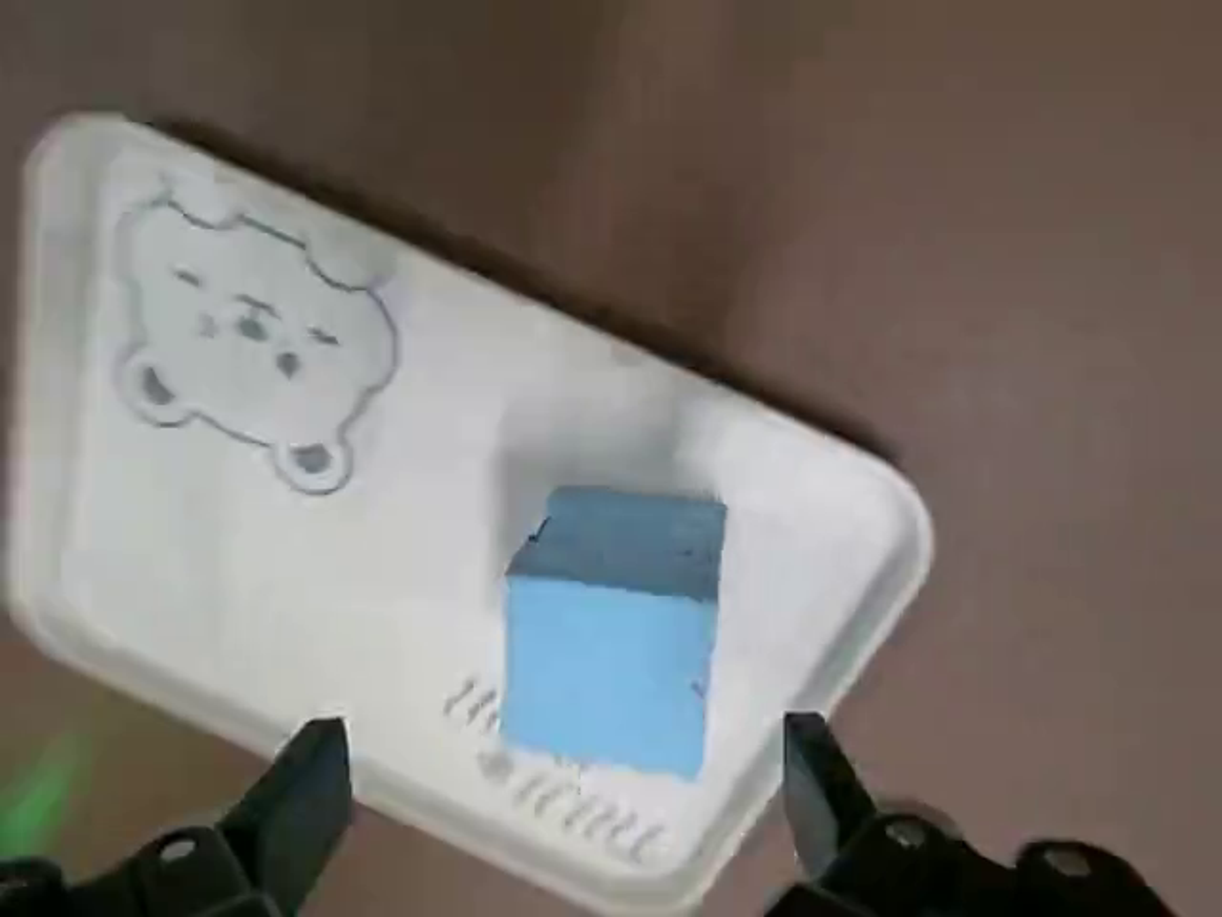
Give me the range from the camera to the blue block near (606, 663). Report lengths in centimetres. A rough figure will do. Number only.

21

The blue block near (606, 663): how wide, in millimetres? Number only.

59

